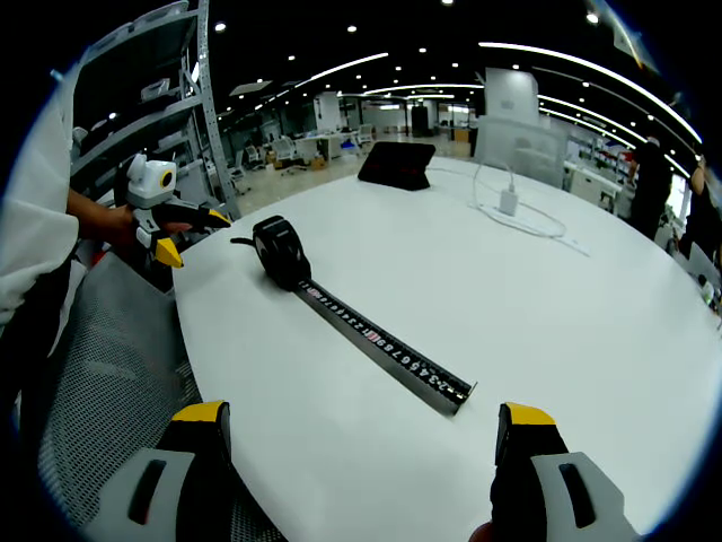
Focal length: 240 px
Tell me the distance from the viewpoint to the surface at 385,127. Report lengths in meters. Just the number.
5.145
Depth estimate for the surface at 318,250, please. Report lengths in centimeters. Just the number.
35.8
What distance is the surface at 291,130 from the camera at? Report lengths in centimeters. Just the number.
500.7
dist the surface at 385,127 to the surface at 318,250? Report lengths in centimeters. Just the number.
631.6
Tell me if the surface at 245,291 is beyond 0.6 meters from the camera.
no
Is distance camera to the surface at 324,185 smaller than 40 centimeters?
no
